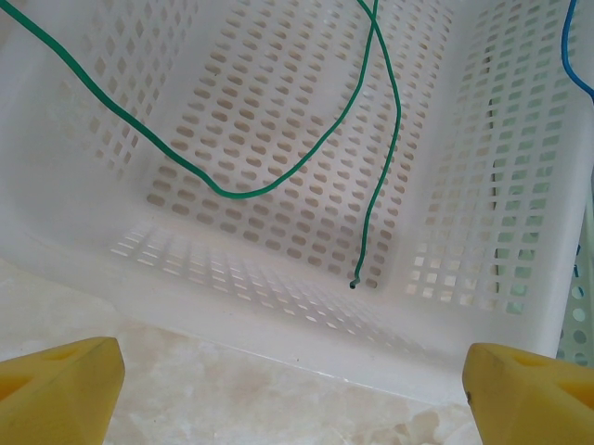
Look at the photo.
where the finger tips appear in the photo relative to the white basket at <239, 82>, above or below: below
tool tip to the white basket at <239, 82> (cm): 20.5
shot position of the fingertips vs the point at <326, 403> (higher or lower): higher
